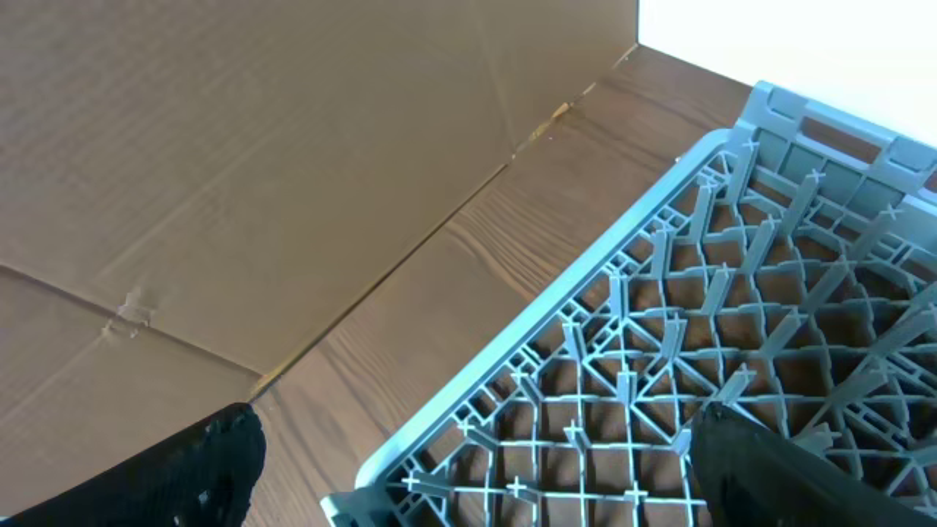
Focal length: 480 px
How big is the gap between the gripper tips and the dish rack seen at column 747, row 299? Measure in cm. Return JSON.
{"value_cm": 39.7}
